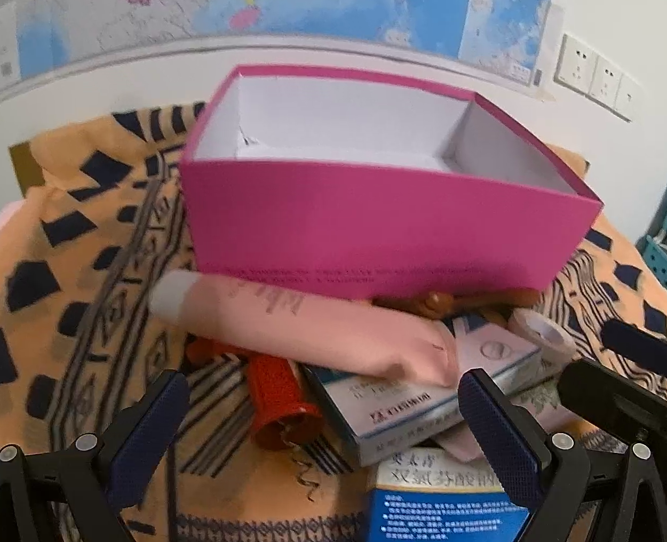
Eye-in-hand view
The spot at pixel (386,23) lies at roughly 316 mm from the camera.
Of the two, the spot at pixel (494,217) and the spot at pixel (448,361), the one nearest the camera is the spot at pixel (448,361).
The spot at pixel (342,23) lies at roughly 312 mm from the camera.
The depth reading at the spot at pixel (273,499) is 129 mm.
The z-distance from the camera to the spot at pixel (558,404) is 143 mm.
